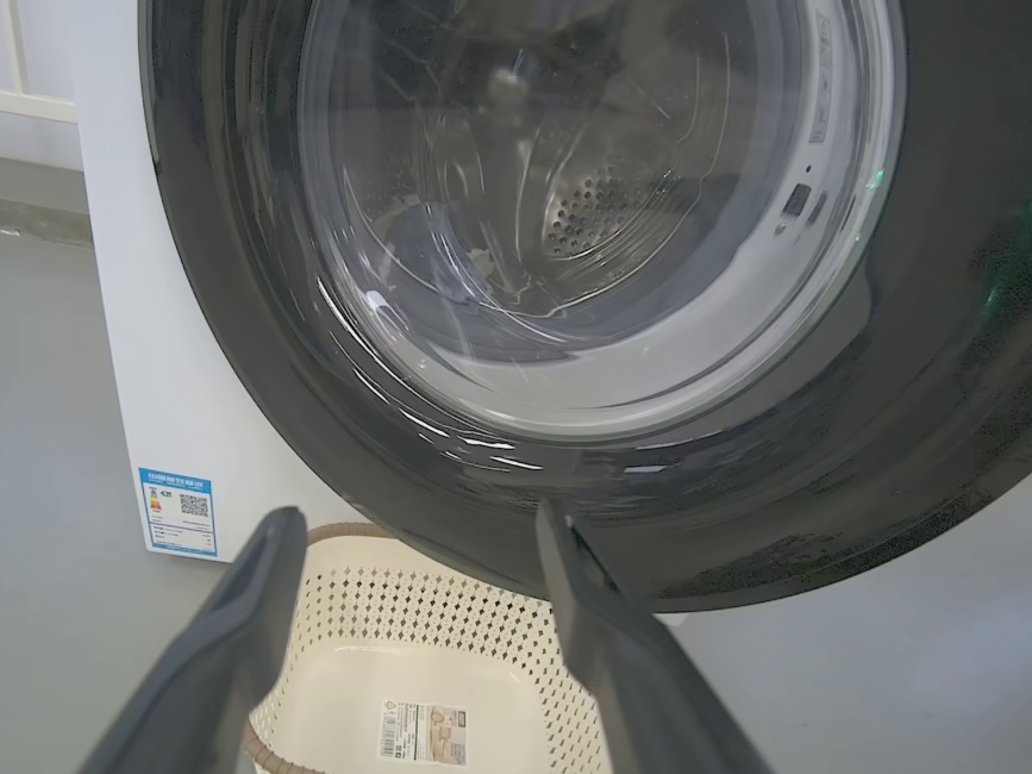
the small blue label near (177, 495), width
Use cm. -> About 6.6 cm
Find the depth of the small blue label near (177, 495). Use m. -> About 0.520 m
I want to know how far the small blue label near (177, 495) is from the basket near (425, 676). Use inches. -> About 10.9 in
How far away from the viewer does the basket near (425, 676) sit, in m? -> About 0.530 m
